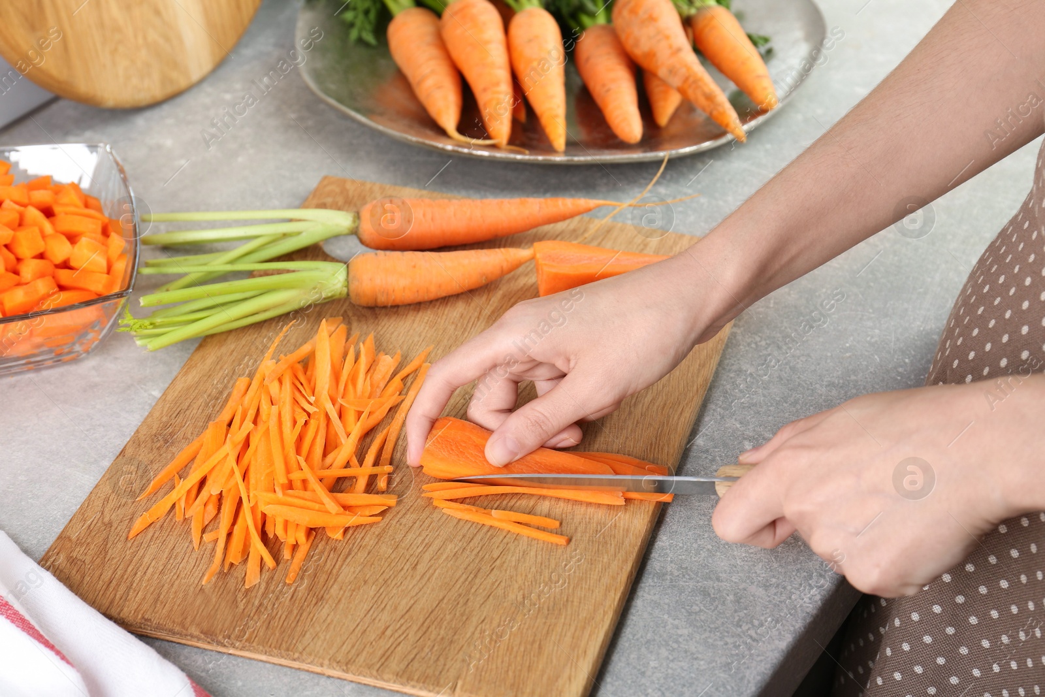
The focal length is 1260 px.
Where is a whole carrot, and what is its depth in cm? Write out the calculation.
Pixel: (461, 219)
Opposite edges: (358, 230), (616, 205)
Apparent span = sqrt((616 - 358)^2 + (230 - 205)^2) = 259 px
Physical span ≈ 15.1 cm
Distance from the camera = focal length * physical span / apparent span = 1260 * 15.1 / 259 = 73.5 cm
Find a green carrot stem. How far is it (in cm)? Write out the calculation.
Pixel: (262, 216)
Opposite edges: (141, 216), (356, 216)
Apparent span = 356 - 141 = 215 px
Physical span ≈ 12.6 cm
Distance from the camera = focal length * physical span / apparent span = 1260 * 12.6 / 215 = 73.8 cm
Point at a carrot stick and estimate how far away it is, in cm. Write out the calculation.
Pixel: (533, 490)
Opposite edges: (422, 494), (623, 498)
Apparent span = sqrt((623 - 422)^2 + (498 - 494)^2) = 201 px
Physical span ≈ 9.5 cm
Distance from the camera = focal length * physical span / apparent span = 1260 * 9.5 / 201 = 59.6 cm
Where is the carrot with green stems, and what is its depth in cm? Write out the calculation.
Pixel: (426, 273)
Opposite edges: (348, 285), (532, 256)
Apparent span = sqrt((532 - 348)^2 + (285 - 256)^2) = 186 px
Physical span ≈ 10.4 cm
Distance from the camera = focal length * physical span / apparent span = 1260 * 10.4 / 186 = 70.5 cm
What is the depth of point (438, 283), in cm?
70.1
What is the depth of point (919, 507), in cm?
48.6
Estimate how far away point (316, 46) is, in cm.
85.4
